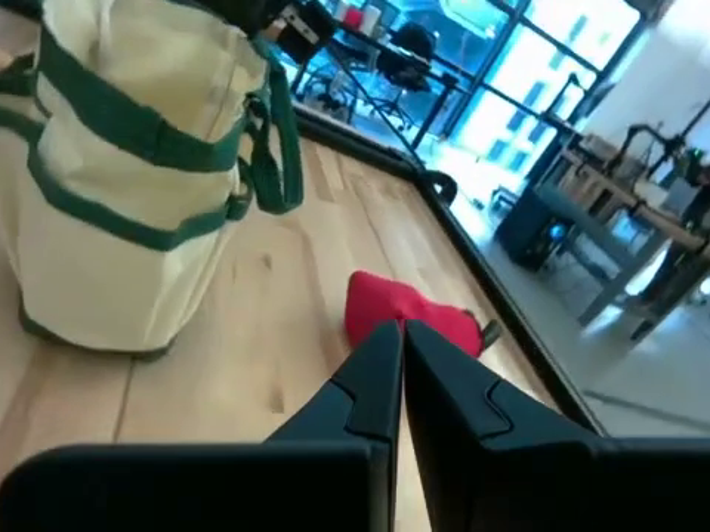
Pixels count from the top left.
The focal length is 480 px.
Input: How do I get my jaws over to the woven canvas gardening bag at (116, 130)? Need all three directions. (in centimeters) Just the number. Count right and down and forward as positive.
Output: (-10.1, -4.0, +8.4)
